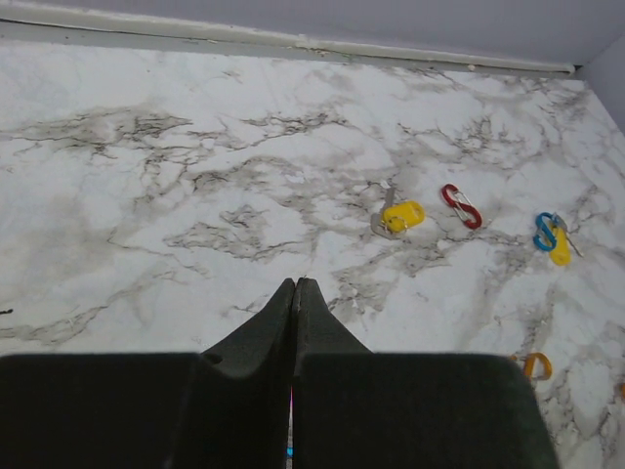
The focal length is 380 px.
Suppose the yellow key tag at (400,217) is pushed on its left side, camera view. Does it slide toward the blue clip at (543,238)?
yes
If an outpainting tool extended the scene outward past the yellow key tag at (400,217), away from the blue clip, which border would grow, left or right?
left
